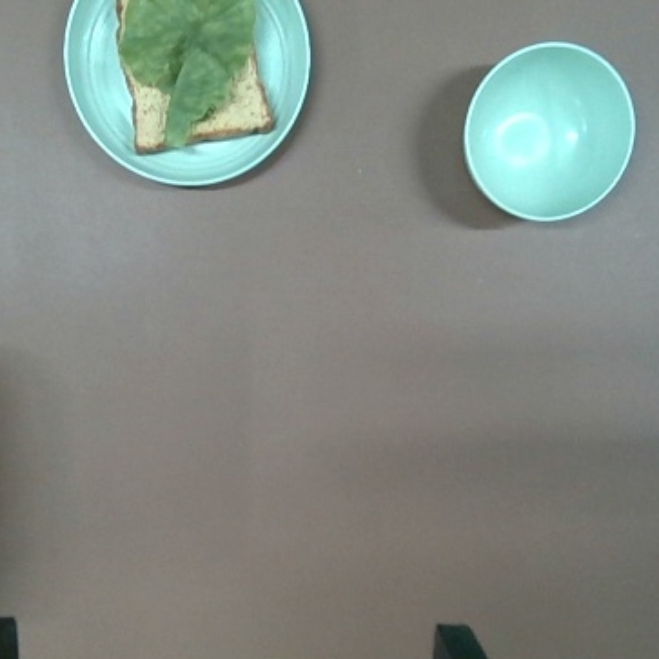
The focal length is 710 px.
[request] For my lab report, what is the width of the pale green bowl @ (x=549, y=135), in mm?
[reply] 133 mm
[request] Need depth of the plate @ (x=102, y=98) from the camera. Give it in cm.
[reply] 57.8 cm
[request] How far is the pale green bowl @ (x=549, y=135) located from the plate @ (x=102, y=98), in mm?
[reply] 374 mm
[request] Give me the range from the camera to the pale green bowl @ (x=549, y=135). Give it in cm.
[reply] 58.9 cm
